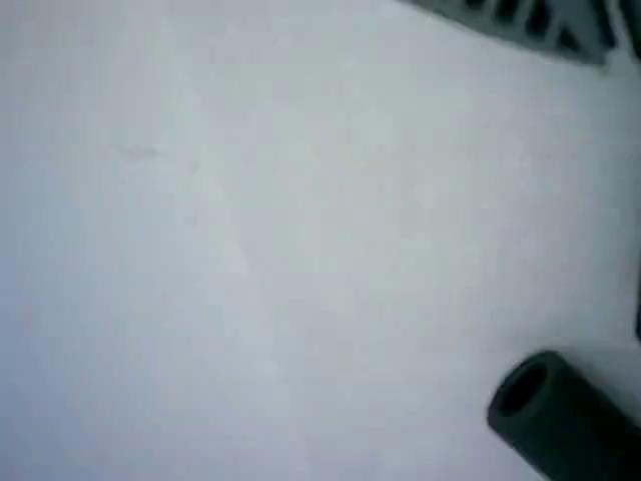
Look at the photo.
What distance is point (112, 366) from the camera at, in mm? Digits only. 177
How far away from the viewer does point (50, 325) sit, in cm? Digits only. 18.6
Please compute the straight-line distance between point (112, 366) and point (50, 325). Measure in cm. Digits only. 3.4
